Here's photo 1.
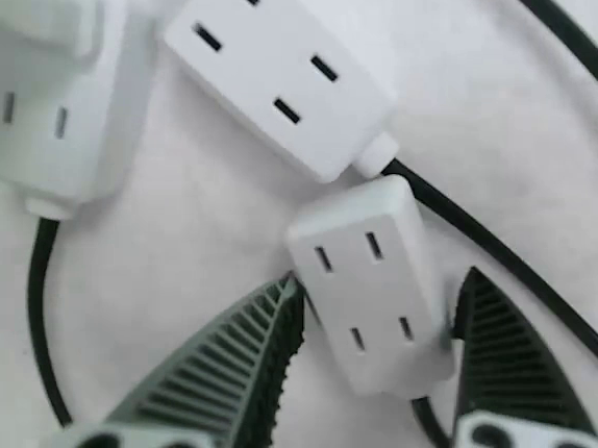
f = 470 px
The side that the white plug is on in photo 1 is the left.
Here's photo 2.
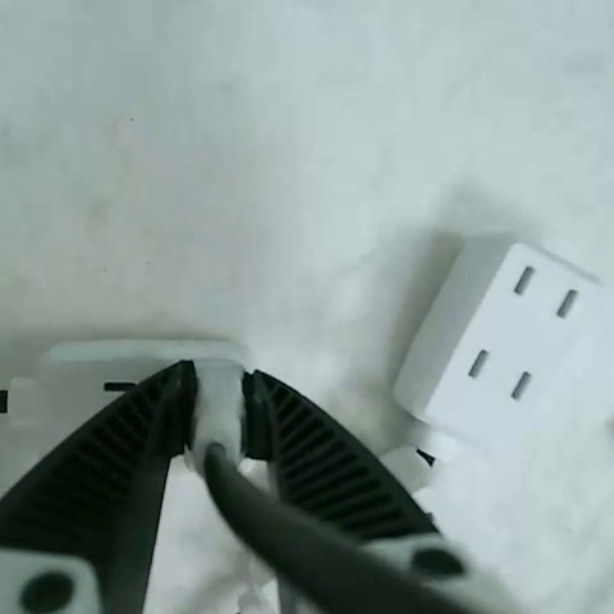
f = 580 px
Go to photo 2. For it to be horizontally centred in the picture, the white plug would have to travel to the left.
